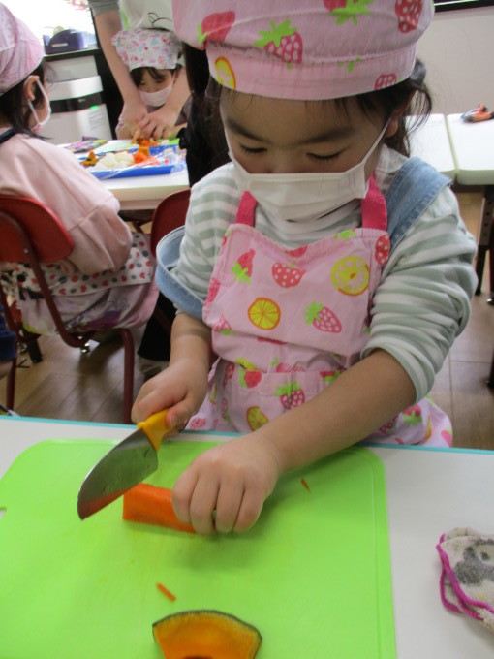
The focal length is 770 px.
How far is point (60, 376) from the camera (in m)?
2.114
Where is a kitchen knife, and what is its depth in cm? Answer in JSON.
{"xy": [123, 465], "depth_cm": 73.9}
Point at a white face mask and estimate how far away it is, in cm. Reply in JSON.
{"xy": [305, 190], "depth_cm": 80.3}
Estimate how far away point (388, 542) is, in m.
0.710
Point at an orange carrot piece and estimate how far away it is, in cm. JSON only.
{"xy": [152, 507], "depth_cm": 74.3}
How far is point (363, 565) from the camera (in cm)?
69.3
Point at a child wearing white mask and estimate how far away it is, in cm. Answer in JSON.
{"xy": [149, 70], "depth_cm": 235.3}
